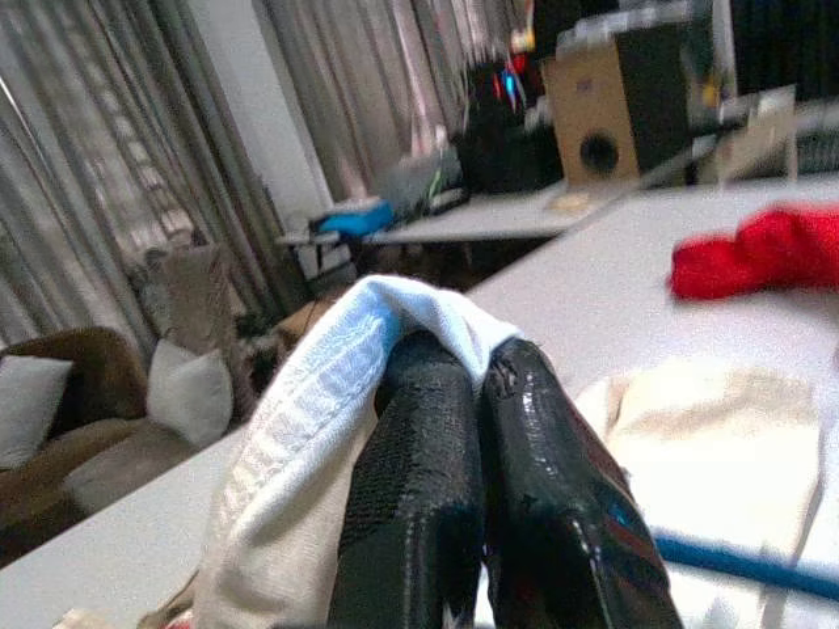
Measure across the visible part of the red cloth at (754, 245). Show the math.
True size ≈ 8.8 cm
Opposite edges: (752, 218), (758, 288)
Size in the image = sqrt((758 - 752)^2 + (288 - 218)^2) = 70 px
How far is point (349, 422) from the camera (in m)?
0.087
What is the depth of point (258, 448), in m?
0.090
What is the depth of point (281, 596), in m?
0.090
